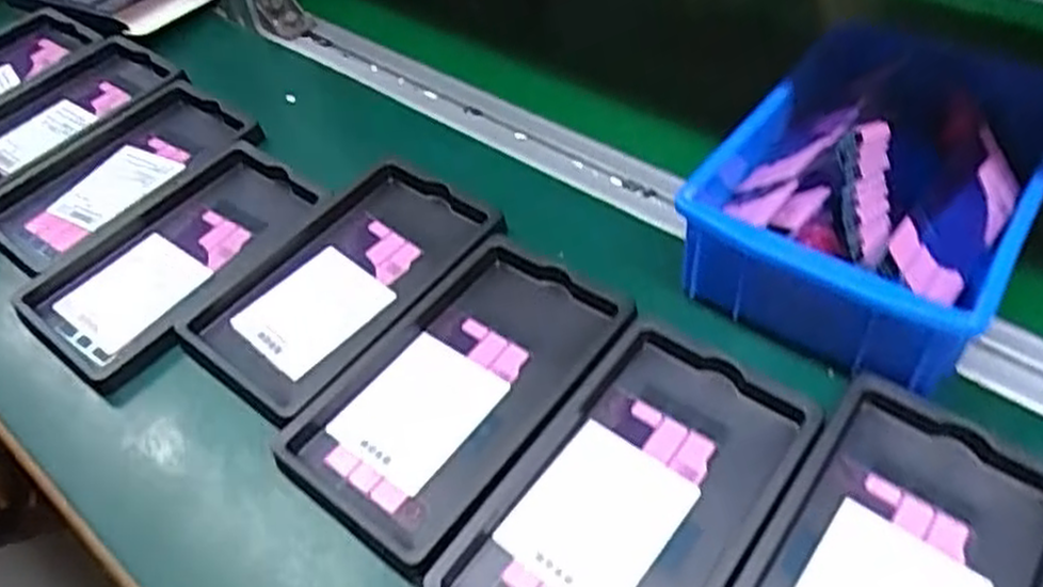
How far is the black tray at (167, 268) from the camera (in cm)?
47.2
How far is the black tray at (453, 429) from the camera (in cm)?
38.3
